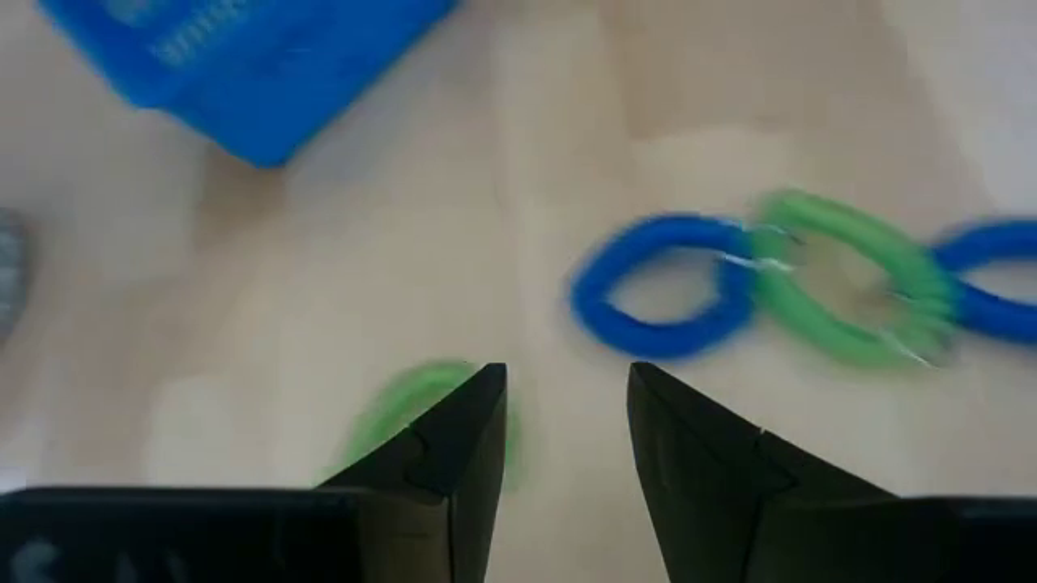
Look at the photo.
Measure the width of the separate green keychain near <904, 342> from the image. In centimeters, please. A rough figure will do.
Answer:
Roughly 4cm.
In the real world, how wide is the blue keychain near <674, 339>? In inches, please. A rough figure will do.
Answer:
Close to 2in.
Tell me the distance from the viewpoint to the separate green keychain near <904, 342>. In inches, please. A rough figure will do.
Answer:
The camera is 5in from the separate green keychain near <904, 342>.
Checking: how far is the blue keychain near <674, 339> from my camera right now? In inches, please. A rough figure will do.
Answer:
Somewhere near 6in.
